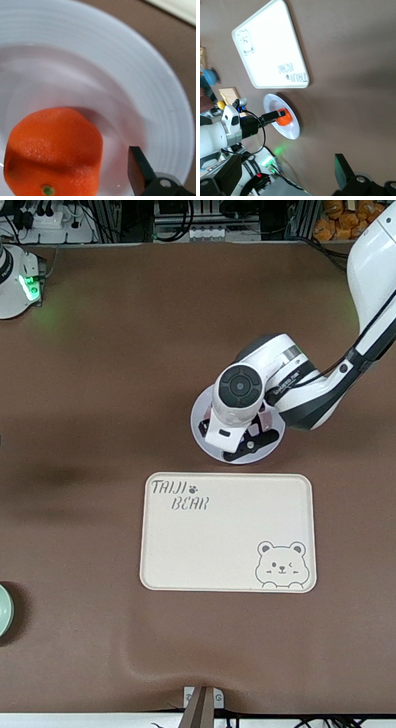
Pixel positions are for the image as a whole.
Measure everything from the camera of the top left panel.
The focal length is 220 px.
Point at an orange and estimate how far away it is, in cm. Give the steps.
Location: (54, 155)
Opposite edges: (4, 157), (102, 157)
Apparent size = 102 - 4 = 98 px
Real size ≈ 6.3 cm
Distance = focal length · real size / apparent size = 220 · 6.3 / 98 = 14.1 cm
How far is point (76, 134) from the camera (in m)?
0.140
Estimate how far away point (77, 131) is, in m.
0.141
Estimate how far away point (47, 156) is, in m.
0.130
